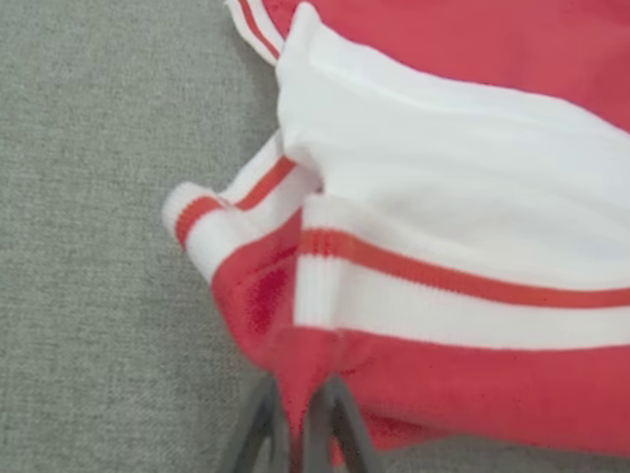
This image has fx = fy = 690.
**Question:** Which is the far one, the spot at pixel (577, 14) or the spot at pixel (89, 319)?
**Answer:** the spot at pixel (577, 14)

**Question:** Based on this photo, what's the distance between the spot at pixel (606, 308) and the spot at pixel (466, 365)?
**Answer:** approx. 4.9 centimeters

**Question:** What's the distance from my viewpoint to the spot at pixel (413, 378)?
**Answer:** approx. 12.0 centimeters

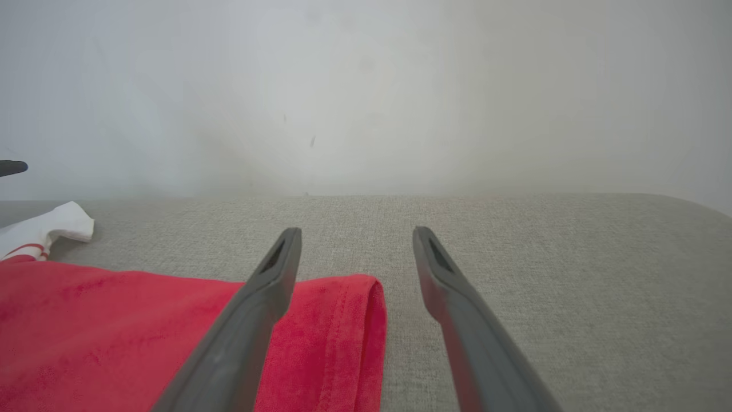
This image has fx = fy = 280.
**Question:** Which is the far one, the spot at pixel (657, 284) or the spot at pixel (668, 22)?
**Answer:** the spot at pixel (668, 22)

**Question:** Based on this photo, what's the distance between the spot at pixel (381, 380) and the spot at pixel (451, 54)?
**Answer:** approx. 32.3 centimeters

**Question:** What's the distance from my viewpoint to the spot at pixel (381, 380)?
**Answer:** approx. 12.9 centimeters

